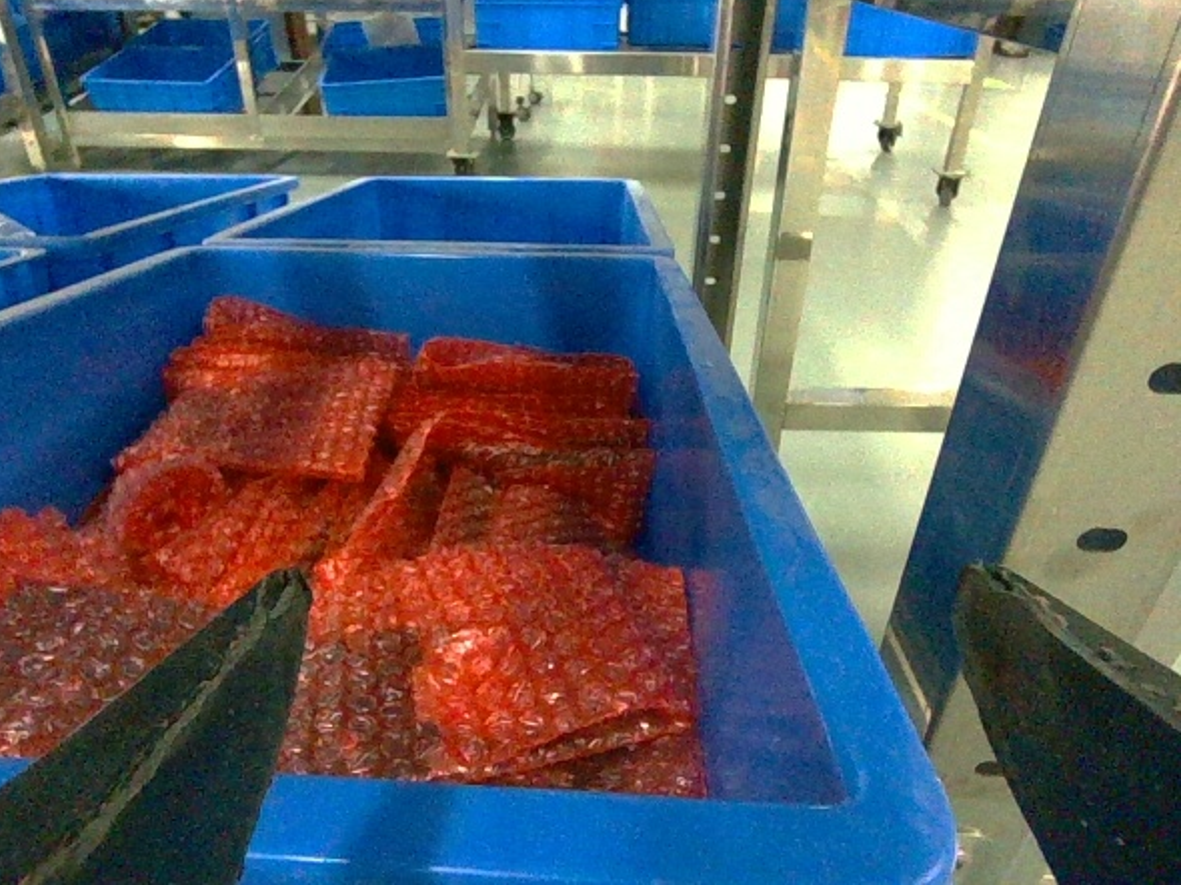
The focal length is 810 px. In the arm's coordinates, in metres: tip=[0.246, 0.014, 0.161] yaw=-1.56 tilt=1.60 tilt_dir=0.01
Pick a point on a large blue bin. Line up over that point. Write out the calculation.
Large blue bin: at (857, 795)
Spot straight below the gripper: (607, 830)
Offset right in the image: about 0.041 m
Offset up in the image: about 0.007 m
Image right, in the arm's axes = (cos(yaw), sin(yaw)) = (cos(-1.56), sin(-1.56)) = (0.011, -1.000)
Image up, in the arm's axes = (-sin(yaw), cos(yaw)) = (1.000, 0.011)
Move = offset right * image right + offset up * image up = 0.041 * (0.011, -1.000) + 0.007 * (1.000, 0.011) = (0.007, -0.041) m
Target = tip + move = (0.246, 0.014) + (0.007, -0.041) = (0.253, -0.027) m
Distance to move = sqrt(0.007^2 + (-0.041)^2) = 0.042 m
Already lined up (within 0.02 m)? 0.042 >= 0.02, so no
